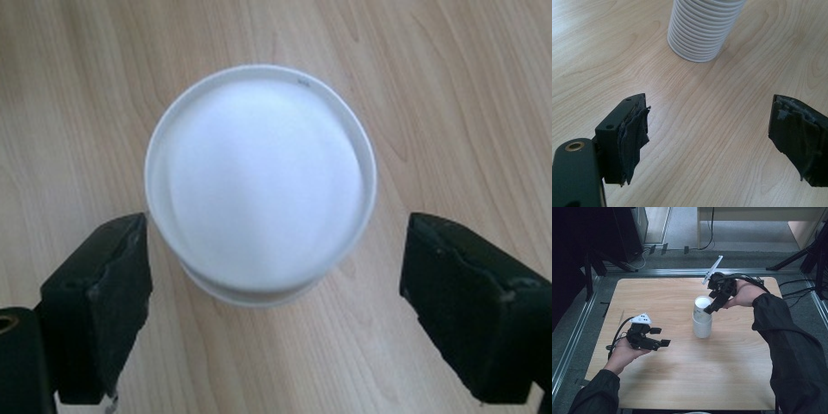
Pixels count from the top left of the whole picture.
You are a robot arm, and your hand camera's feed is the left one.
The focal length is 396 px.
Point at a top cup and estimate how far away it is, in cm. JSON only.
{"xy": [260, 182], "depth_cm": 10.5}
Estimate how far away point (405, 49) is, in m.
0.293
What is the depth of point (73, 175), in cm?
28.8
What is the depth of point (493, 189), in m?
0.275
